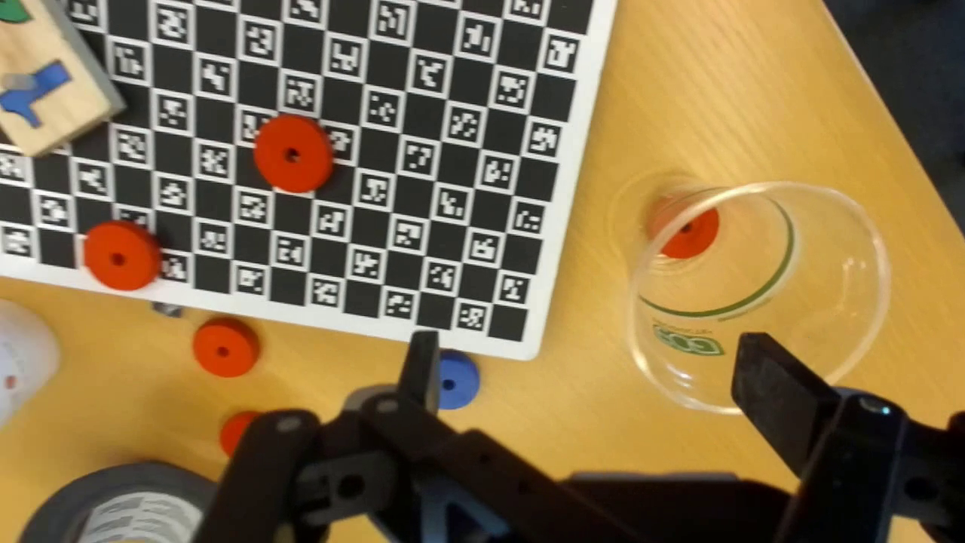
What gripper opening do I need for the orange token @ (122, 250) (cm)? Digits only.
3.8
